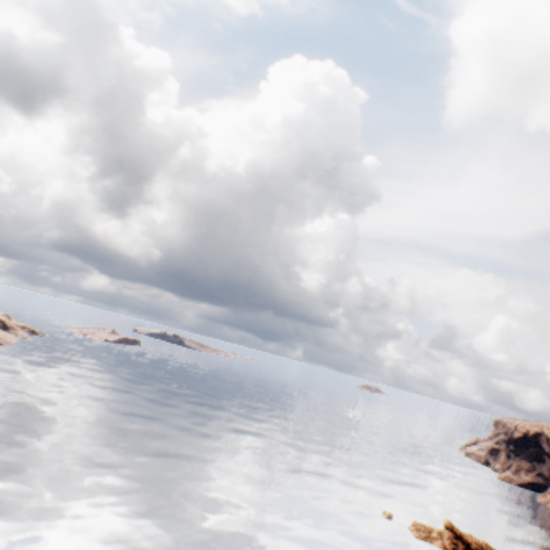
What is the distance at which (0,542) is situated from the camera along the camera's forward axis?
3794 centimetres

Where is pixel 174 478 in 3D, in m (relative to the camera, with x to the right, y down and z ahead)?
(-10.75, 22.22, 60.51)

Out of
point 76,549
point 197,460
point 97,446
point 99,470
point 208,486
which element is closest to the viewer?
point 76,549

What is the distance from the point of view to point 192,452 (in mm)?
73354

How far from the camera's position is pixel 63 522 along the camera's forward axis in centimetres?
4315

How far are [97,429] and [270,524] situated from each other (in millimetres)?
30051

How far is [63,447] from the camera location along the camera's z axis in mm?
61685

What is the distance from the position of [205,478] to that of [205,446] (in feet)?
51.0

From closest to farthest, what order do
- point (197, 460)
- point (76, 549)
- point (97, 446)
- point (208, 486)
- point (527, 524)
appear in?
point (76, 549) < point (208, 486) < point (97, 446) < point (197, 460) < point (527, 524)

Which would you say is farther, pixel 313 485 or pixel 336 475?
pixel 336 475

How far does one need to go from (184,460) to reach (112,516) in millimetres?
22017

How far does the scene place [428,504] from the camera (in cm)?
7727

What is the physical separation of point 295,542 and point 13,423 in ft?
122

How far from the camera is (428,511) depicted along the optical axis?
7357 cm

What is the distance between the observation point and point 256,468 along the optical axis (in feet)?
240

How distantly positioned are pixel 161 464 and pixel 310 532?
2000 centimetres

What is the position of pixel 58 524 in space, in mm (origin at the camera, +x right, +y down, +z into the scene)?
(-16223, 18790, 42649)

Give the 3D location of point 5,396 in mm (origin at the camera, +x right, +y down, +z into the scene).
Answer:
(-37389, 16861, 77801)

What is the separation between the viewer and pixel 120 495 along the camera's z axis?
51764 millimetres

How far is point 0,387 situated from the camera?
83.1m

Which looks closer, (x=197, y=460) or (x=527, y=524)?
(x=197, y=460)

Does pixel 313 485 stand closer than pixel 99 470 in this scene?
No

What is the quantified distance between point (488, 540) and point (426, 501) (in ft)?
42.5
